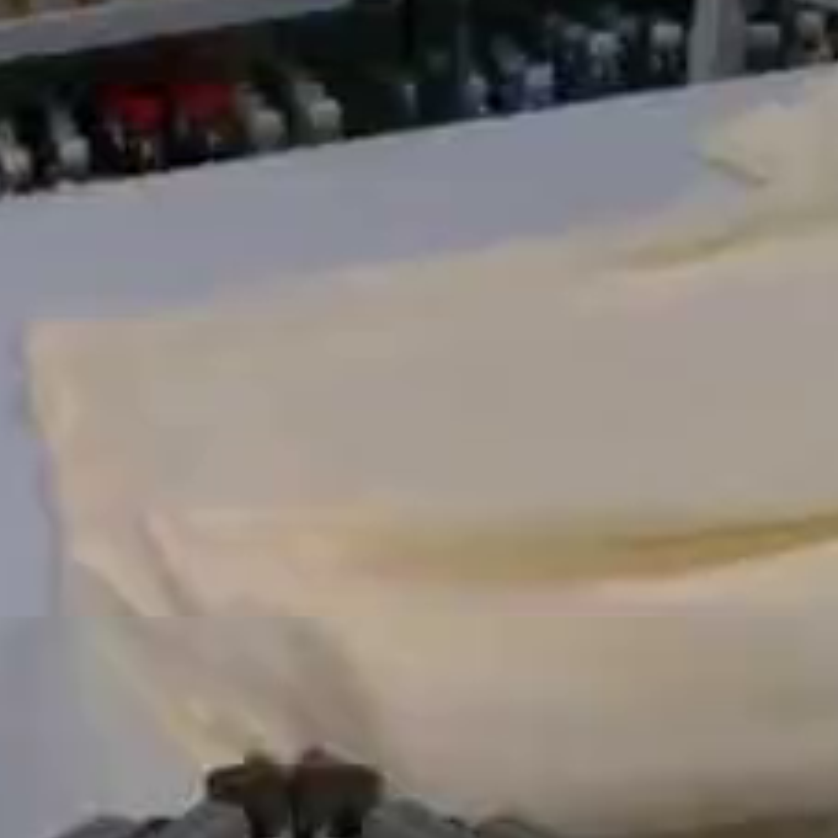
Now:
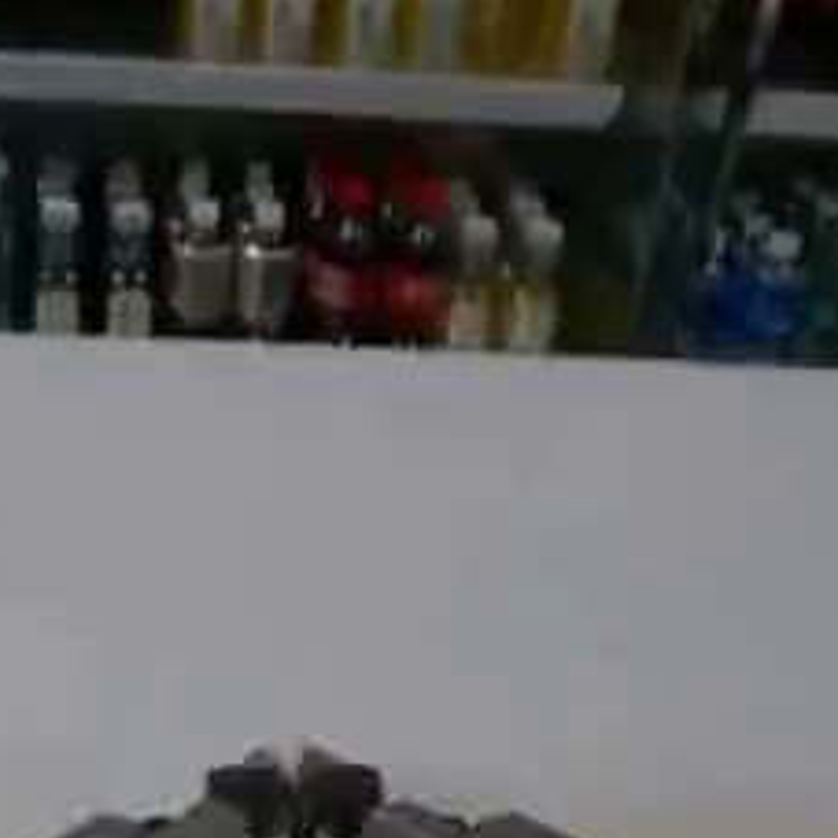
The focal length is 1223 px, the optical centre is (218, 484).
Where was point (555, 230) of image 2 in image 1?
[334, 107]
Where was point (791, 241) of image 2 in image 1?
[545, 71]
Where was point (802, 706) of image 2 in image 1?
[409, 333]
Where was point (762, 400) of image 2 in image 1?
[413, 157]
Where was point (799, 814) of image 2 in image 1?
[394, 390]
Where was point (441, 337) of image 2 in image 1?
hidden
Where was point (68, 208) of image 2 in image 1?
out of view
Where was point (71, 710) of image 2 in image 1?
out of view
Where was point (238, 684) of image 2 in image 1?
out of view
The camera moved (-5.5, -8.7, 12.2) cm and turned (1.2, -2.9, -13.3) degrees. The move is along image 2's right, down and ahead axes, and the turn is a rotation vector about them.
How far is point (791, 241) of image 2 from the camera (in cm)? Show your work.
Match in image 1: (545, 71)
Lens distortion: small
Without the rotation = (545, 71) rotated by (-1.2, 2.9, 13.3) degrees = (694, 187)
Parallax in x = 694 - 791 = -97 px
Pixels from centre = 694 - 218 = 476 px
Depth = (focal length * move right - pixels from centre * move ahead) / parallax = (1223 * (-5.5) - 476 * 12.2) / (-97) = (-6726.5 - 5807.2) / (-97) = -12533.7 / (-97) = 129.2 cm
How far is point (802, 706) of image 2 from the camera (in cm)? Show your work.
Match in image 1: (409, 333)
Lens distortion: small
Without the rotation = (409, 333) rotated by (-1.2, 2.9, 13.3) degrees = (499, 413)
Parallax in x = 499 - 802 = -303 px
Pixels from centre = 499 - 218 = 281 px
Depth = (focal length * move right - pixels from centre * move ahead) / parallax = (1223 * (-5.5) - 281 * 12.2) / (-303) = (-6726.5 - 3428.2) / (-303) = -10154.7 / (-303) = 33.5 cm
